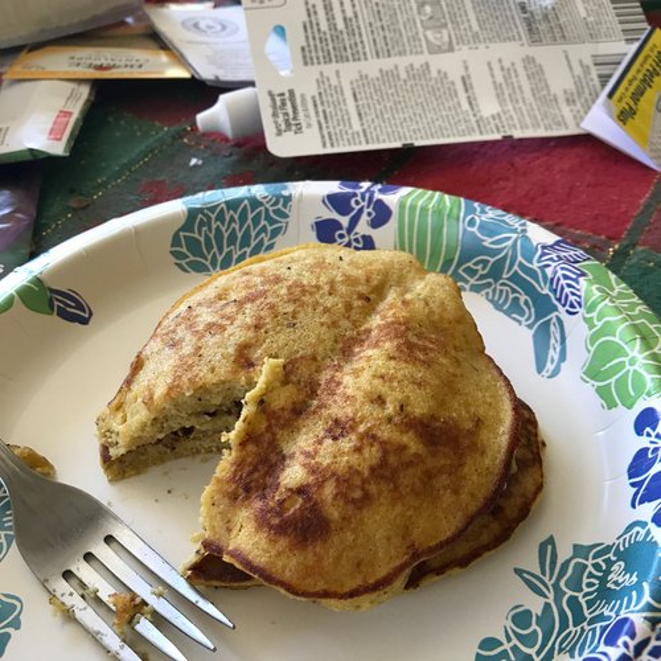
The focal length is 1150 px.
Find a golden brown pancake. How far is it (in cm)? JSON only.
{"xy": [324, 417], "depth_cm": 31.5}
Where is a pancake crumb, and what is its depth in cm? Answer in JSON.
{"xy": [33, 460], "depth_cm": 33.9}
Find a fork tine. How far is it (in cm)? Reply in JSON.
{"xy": [167, 573], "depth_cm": 31.7}
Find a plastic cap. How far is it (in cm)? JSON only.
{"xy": [233, 114], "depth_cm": 46.1}
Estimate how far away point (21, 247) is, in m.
0.418
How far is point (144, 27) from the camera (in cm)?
52.3
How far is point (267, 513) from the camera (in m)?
0.304
